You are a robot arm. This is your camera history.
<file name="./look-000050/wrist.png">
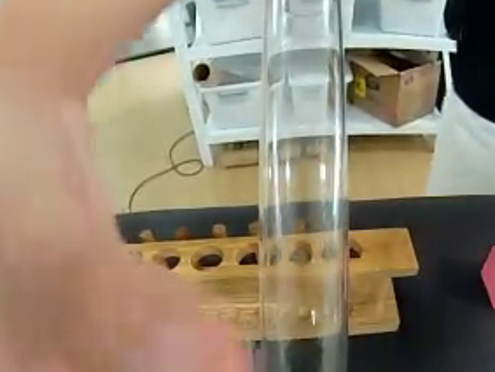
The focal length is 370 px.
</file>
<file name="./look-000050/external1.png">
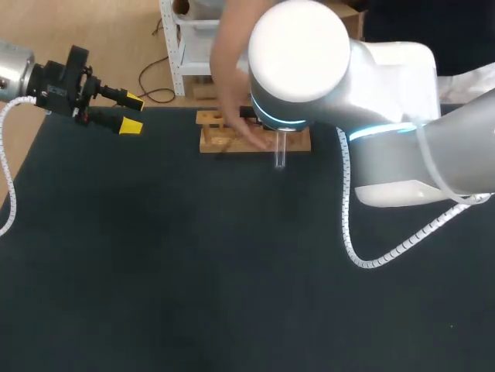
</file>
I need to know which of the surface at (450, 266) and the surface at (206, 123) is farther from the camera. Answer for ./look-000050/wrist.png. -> The surface at (206, 123)
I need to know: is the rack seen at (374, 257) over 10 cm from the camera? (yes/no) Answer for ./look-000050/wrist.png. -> Yes
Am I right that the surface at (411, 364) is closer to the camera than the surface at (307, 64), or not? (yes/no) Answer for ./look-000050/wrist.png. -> No
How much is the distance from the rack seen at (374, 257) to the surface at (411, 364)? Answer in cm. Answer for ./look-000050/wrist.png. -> 10.1 cm
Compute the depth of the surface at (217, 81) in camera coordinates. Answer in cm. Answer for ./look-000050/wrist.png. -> 153.8 cm
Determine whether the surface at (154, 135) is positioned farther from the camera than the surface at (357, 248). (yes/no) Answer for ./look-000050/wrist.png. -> Yes
